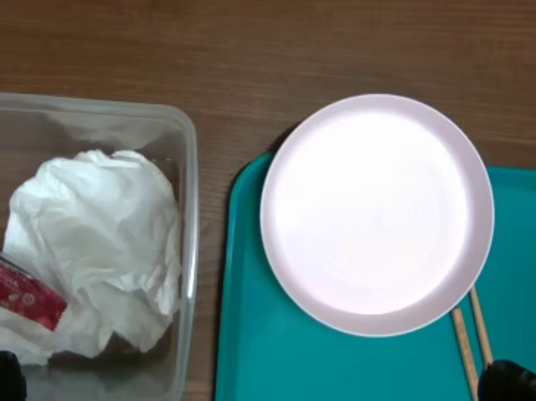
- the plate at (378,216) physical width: 18.8 centimetres
